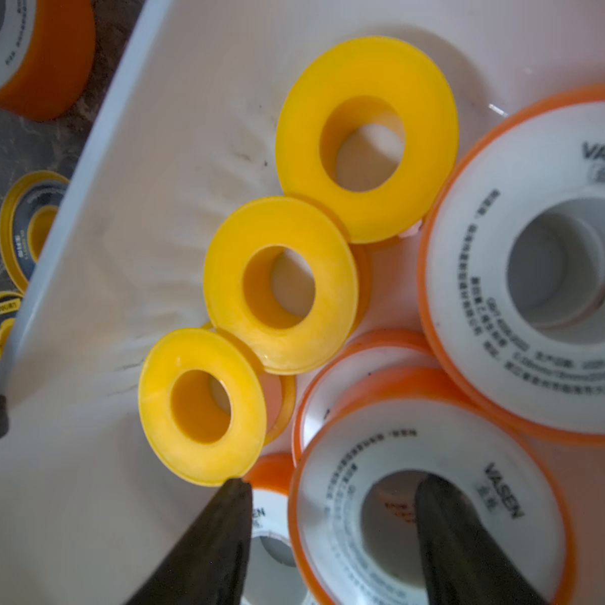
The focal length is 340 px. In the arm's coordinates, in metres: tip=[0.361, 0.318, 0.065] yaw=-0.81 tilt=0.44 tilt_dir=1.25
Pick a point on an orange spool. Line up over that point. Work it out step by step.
Orange spool: at (374, 456)
Going straight down, the gripper lands at: (336, 493)
Error right in the image ≈ 0.011 m
Error up in the image ≈ 0.012 m
Image right, in the arm's axes = (cos(yaw), sin(yaw)) = (cos(-0.81), sin(-0.81)) = (0.689, -0.724)
Image up, in the arm's axes = (-sin(yaw), cos(yaw)) = (0.724, 0.689)
Move = error right * image right + error up * image up = 0.011 * (0.689, -0.724) + 0.012 * (0.724, 0.689) = (0.016, 0.000) m
Goal = tip + move = (0.361, 0.318) + (0.016, 0.000) = (0.377, 0.318) m
Distance to move = sqrt(0.016^2 + 0.000^2) = 0.016 m
Lined up already (within 0.02 m)? 0.016 < 0.02, so yes
